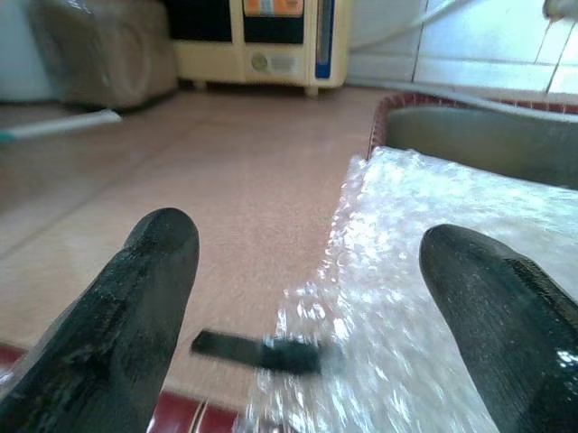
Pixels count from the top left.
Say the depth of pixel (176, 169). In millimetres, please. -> I'd say 296mm.
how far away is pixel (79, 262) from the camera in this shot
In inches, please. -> 7.8in.
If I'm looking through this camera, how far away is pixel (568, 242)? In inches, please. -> Somewhere near 6.4in.
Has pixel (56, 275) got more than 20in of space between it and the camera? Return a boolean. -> false
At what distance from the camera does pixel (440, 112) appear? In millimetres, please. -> 492mm or so.
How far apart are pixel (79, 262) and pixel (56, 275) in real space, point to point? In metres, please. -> Roughly 0.013m.
